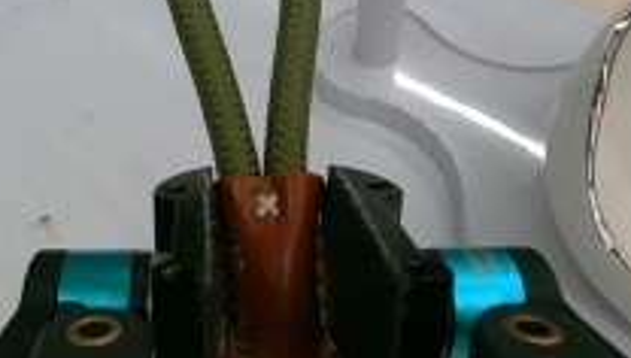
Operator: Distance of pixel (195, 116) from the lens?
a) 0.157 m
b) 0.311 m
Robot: b) 0.311 m
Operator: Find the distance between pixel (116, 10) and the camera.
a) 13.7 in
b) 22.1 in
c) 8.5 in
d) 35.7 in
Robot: a) 13.7 in
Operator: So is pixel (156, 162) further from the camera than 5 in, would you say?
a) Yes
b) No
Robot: a) Yes
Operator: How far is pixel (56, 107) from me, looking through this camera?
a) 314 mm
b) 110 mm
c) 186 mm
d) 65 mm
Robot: a) 314 mm
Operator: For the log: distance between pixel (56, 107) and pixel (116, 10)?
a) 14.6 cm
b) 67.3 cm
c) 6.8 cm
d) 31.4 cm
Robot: c) 6.8 cm
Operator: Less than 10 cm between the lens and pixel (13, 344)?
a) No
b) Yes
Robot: b) Yes
